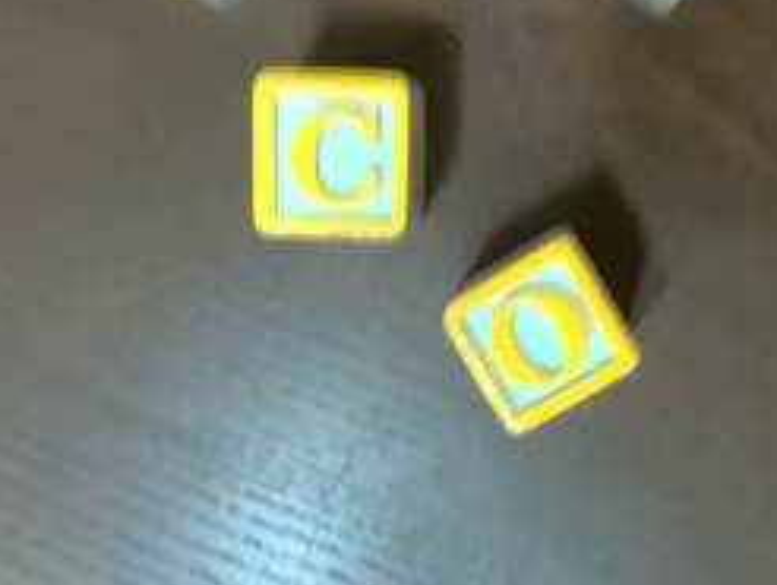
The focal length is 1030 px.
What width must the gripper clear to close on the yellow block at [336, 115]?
Around 1.2 in
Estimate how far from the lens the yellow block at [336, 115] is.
Around 7.6 in
